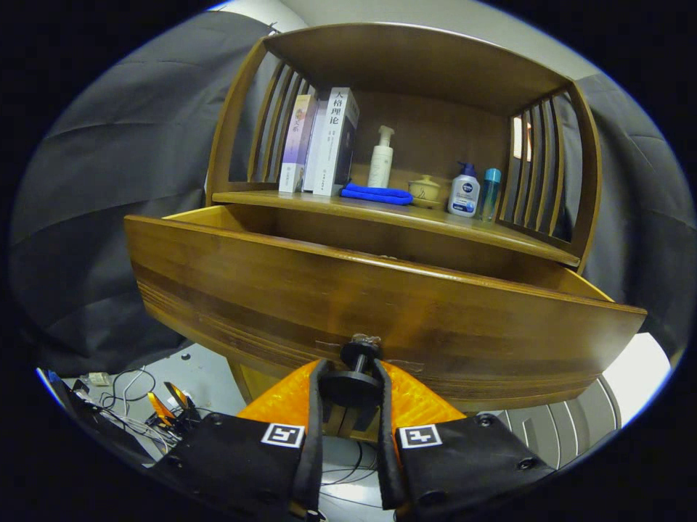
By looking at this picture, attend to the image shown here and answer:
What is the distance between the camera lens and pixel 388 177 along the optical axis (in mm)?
474

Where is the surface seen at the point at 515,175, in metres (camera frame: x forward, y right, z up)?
(0.439, 0.400, 0.245)

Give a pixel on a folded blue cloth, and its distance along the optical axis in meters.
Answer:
[377,193], 0.425 meters

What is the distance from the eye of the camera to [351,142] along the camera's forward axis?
477 mm

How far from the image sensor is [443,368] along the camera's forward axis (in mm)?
149

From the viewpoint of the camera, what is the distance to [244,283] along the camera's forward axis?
0.160 metres

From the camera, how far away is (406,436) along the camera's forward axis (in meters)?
0.058

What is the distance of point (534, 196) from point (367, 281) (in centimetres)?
45.3

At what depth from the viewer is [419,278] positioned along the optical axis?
0.430ft

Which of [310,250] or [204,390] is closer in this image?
[310,250]

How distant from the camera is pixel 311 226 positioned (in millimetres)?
418

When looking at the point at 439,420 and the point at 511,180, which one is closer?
the point at 439,420

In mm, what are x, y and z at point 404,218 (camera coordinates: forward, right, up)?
(260, 63, 56)

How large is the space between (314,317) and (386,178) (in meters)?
0.411

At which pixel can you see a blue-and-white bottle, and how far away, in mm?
[465, 191], 448 mm

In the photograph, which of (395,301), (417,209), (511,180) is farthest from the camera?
(511,180)

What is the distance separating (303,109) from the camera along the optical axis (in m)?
0.353

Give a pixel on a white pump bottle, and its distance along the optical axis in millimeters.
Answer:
[381, 159], 453 millimeters

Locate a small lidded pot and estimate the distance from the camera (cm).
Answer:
(424,191), 46.6 cm

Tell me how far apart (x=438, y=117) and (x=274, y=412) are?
70.3cm

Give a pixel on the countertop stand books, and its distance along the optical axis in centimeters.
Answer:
(321, 141), 38.0 centimeters

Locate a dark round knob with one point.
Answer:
(359,363)

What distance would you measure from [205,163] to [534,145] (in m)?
1.044
